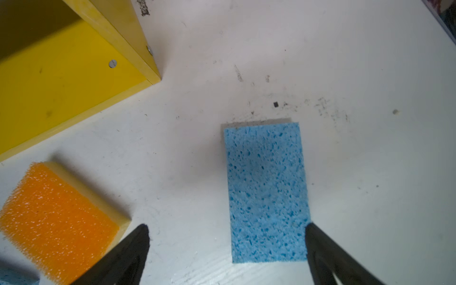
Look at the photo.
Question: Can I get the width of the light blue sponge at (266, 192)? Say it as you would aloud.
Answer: Eight centimetres

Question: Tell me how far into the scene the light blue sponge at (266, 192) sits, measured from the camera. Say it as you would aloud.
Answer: Sixteen centimetres

